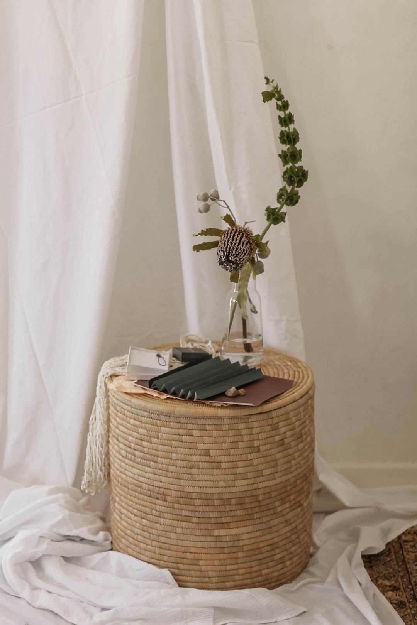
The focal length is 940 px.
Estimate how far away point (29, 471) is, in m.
2.266
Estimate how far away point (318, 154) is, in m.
2.300
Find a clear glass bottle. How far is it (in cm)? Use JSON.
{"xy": [243, 328], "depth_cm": 205.8}
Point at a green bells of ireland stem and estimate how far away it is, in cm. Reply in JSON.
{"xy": [248, 244], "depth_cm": 196.2}
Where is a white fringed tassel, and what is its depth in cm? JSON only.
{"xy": [101, 416], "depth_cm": 205.9}
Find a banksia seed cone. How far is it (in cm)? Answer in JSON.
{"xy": [236, 248], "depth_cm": 194.7}
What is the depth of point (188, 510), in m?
1.888
